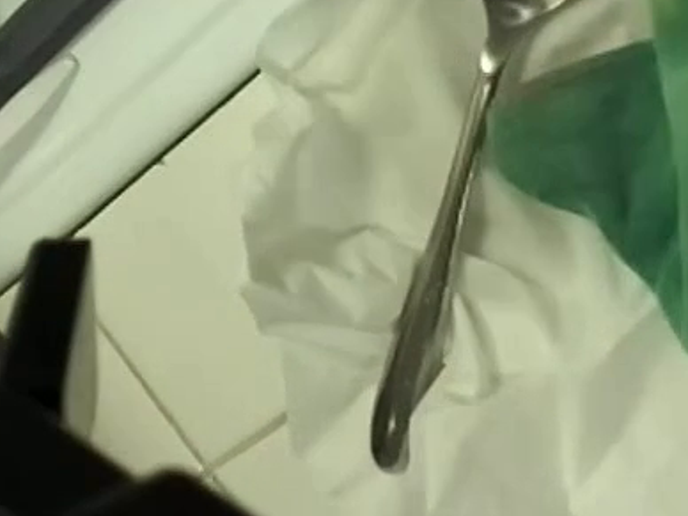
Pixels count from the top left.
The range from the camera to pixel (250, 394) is 15 in.
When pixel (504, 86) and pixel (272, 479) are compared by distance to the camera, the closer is pixel (504, 86).
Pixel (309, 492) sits 15 in from the camera.
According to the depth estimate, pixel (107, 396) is 16 in from the camera.
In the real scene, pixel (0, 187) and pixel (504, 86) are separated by 6 in, point to point.
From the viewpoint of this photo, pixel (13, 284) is 16 in away.
